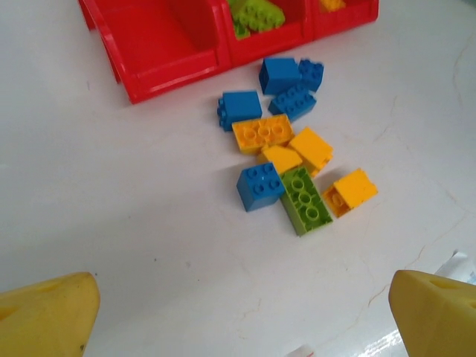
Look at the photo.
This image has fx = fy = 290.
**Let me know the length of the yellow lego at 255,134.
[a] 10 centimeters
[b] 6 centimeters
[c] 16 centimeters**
b

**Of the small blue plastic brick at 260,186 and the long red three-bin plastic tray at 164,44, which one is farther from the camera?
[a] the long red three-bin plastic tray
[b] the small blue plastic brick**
a

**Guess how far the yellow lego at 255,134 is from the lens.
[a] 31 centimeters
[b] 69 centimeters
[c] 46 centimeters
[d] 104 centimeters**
a

